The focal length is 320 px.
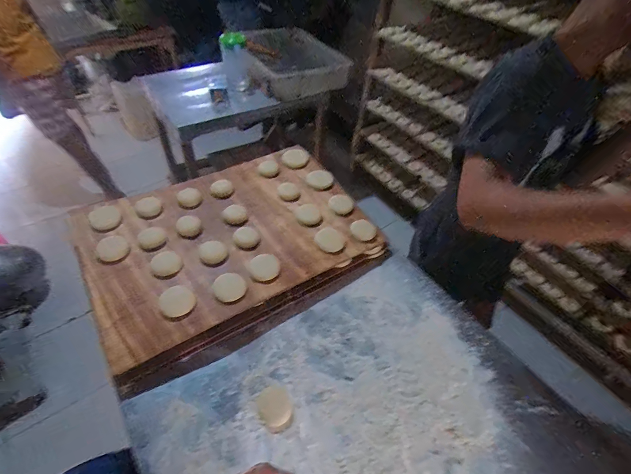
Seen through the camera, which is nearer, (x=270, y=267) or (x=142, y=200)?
(x=270, y=267)

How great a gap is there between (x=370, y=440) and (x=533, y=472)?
25.1 cm

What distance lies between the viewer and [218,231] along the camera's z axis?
73.8 centimetres

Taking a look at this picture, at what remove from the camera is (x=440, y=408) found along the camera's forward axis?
1.787 ft

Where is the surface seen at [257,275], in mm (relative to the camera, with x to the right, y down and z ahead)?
(-118, 79, 663)

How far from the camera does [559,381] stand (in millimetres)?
652

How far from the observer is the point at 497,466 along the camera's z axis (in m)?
0.498

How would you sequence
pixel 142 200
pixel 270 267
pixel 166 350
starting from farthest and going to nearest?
pixel 142 200 → pixel 270 267 → pixel 166 350

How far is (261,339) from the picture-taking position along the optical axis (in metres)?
0.621

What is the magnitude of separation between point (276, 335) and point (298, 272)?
0.132m

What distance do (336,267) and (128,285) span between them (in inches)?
16.87

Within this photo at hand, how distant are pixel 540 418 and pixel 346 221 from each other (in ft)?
1.704

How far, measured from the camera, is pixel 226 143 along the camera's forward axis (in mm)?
1872

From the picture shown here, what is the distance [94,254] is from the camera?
0.691m

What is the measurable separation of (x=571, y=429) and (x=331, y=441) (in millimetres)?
404

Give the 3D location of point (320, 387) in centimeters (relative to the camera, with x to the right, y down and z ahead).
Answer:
(0.9, 26.1, 56.3)

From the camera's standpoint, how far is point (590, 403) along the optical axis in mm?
609

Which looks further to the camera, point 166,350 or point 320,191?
point 320,191

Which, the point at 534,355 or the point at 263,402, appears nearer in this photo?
the point at 263,402

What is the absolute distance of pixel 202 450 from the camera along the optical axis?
0.494m

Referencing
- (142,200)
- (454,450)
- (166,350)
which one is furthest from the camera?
(142,200)

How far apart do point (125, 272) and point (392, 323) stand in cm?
55.9

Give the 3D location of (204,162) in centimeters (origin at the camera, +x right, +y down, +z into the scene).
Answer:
(-74.0, -49.6, 215.1)
